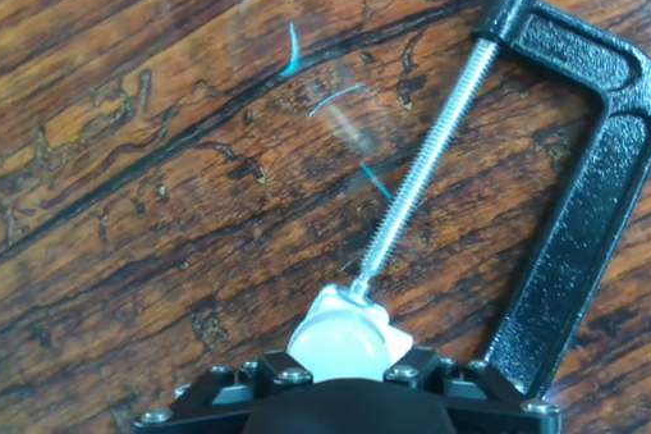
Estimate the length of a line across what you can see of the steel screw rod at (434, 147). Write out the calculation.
True size ≈ 17.2 cm
Edges: (355, 297), (490, 41)
Apparent size = √((490 − 355)² + (297 − 41)²) = 289 px
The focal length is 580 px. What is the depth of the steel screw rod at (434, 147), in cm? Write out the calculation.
Distance = focal length × true size / apparent size = 580 × 17.2 / 289 = 34.5 cm
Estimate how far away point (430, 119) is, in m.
0.366
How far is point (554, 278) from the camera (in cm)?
34.8
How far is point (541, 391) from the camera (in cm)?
34.4
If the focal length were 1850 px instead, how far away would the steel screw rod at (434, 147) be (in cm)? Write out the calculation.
Distance = focal length × true size / apparent size = 1850 × 17.2 / 289 = 110.1 cm
